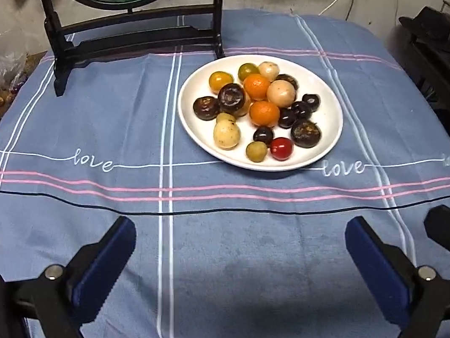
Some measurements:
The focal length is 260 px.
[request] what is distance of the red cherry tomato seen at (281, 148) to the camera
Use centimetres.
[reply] about 34.1 centimetres
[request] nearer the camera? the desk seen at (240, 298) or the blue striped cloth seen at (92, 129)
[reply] the desk
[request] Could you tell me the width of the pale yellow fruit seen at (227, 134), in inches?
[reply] about 1.4 inches
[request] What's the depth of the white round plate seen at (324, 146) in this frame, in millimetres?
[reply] about 356 millimetres
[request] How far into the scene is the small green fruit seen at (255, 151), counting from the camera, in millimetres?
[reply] about 338 millimetres
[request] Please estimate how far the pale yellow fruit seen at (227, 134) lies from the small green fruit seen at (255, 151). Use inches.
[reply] about 1.7 inches
